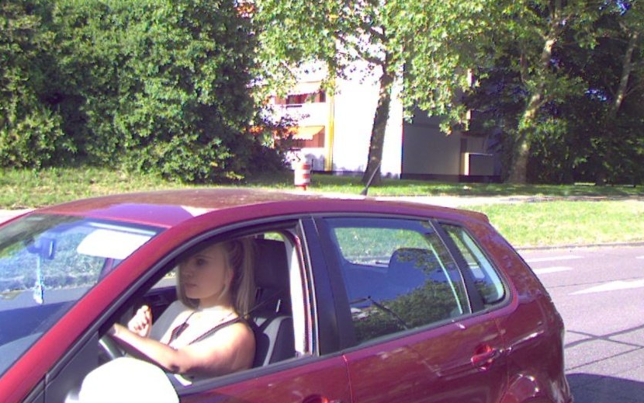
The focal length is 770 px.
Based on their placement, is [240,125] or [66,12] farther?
[240,125]

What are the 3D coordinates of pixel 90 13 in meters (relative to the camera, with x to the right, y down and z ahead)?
(-6.93, -5.38, 22.22)

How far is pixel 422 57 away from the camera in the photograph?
21.6 metres

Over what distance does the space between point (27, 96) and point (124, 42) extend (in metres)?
3.24

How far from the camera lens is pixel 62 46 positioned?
2113cm

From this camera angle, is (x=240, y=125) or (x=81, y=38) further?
(x=240, y=125)

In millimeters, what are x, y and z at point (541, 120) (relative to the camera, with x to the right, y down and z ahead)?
(10968, -3999, 40604)

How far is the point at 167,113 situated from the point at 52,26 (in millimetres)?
4218

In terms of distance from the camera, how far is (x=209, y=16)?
23.1 metres

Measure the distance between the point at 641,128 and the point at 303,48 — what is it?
91.0 feet

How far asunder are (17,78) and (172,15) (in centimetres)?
483

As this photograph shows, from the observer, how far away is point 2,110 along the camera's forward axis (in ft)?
64.1

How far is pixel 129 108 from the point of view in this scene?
841 inches

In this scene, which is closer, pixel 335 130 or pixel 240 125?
pixel 240 125

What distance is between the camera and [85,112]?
21712 mm

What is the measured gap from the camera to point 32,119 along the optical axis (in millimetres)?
19791

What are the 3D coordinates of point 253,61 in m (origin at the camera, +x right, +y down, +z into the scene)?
(-2.30, -4.40, 24.95)

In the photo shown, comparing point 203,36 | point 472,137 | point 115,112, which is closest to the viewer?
point 115,112

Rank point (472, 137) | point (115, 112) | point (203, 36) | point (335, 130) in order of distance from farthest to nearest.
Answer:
point (472, 137) > point (335, 130) > point (203, 36) > point (115, 112)

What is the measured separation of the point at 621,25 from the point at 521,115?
754cm

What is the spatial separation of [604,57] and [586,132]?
14.9 ft

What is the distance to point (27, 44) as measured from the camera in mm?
20817

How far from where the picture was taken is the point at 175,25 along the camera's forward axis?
23.1 m
